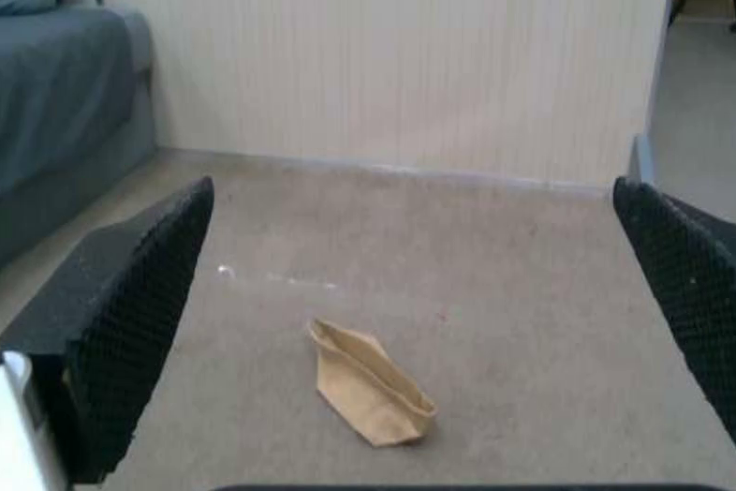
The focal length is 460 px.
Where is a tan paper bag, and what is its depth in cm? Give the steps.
Position in the image: (370, 385)
Opposite edges: (310, 324), (413, 440)
Span in pixels = sqrt((413 - 310)**2 + (440 - 324)**2) = 155 px
True span ~ 21.0 cm
Depth = focal length * true span / span in pixels = 460 * 21.0 / 155 = 62.3 cm
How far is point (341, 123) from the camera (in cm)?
114.9
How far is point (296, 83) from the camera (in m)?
1.137
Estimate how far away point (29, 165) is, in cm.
81.4
